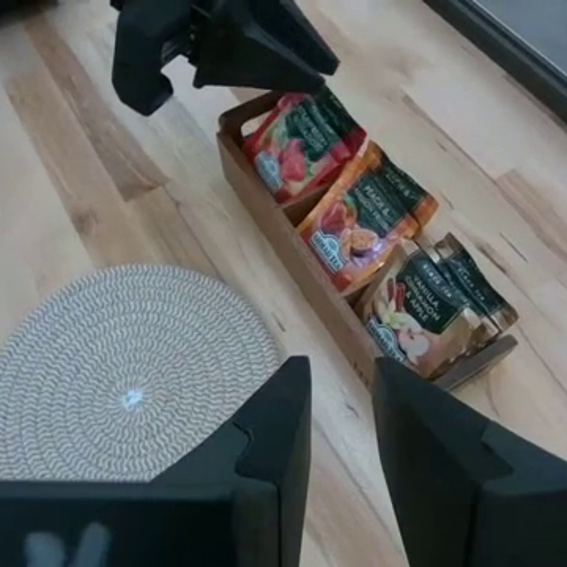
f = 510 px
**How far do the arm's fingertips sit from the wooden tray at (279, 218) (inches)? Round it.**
I estimate 10 in.

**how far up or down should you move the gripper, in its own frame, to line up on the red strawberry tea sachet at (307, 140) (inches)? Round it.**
Shift 1 in up.

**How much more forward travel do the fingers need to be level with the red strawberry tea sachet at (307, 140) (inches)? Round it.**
11 in more.

